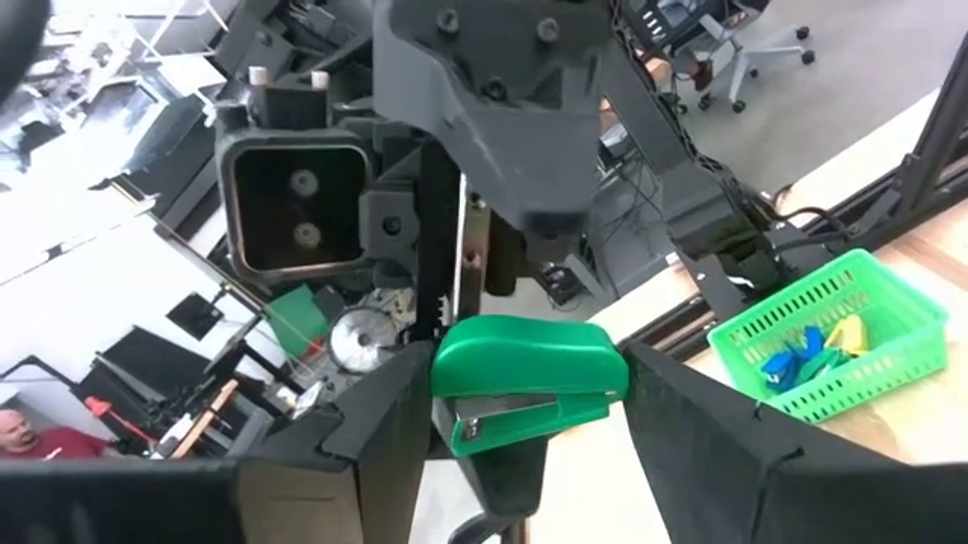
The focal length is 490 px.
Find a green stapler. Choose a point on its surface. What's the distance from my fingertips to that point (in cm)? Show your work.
Where the fingertips would meet: at (532, 362), depth ≈ 11.0 cm
Green stapler: at (528, 384), depth ≈ 9.2 cm
Forward = object depth - fingertip depth = 9.2 - 11.0 = -1.8 cm
Right of the fingertips ≈ -0.2 cm
Down from the fingertips ≈ 0.1 cm
Distance = √(forward² + right² + down²) = √((-1.8)² + (-0.2)² + 0.1²) = 1.8 cm
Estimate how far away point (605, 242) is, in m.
2.500
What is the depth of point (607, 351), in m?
0.091
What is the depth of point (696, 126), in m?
3.106
